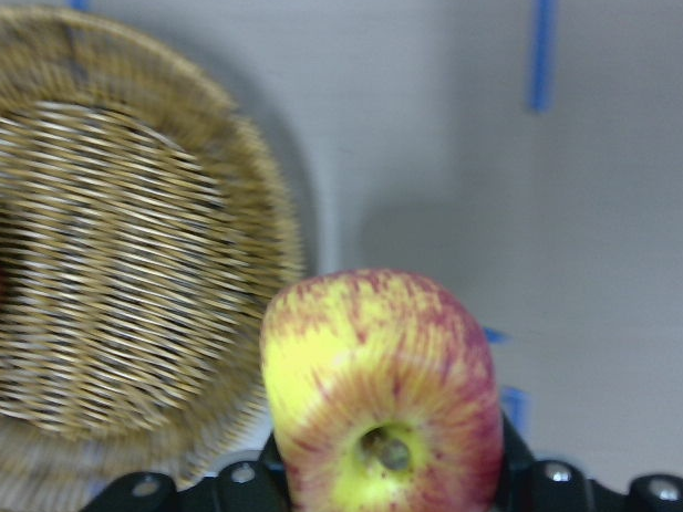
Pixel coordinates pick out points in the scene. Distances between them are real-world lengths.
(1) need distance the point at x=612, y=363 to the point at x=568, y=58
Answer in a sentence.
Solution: That's roughly 16.7 centimetres.
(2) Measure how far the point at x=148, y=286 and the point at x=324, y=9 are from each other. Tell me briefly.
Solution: Close to 17.0 centimetres.
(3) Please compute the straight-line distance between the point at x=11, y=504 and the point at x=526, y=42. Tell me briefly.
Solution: About 35.8 centimetres, straight-line.
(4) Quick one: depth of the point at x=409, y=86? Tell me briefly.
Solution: Roughly 26.4 centimetres from the viewpoint.
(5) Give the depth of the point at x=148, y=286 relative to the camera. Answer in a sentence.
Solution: The depth is 27.6 centimetres.
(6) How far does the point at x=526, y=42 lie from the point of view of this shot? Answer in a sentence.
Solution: I'd say 25.8 centimetres.
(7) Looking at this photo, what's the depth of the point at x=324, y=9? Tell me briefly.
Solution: 25.9 centimetres, roughly.
